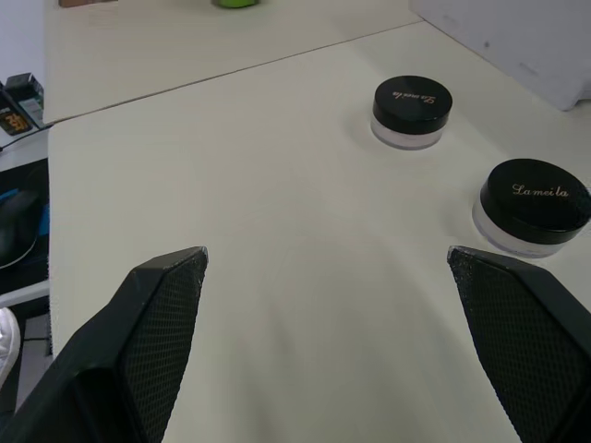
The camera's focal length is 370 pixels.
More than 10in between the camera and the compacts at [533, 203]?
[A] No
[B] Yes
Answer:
A
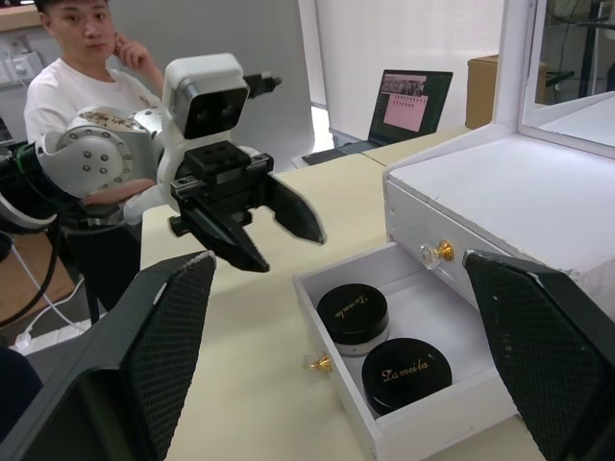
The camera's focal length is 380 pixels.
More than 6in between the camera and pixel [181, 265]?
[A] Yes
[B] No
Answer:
B
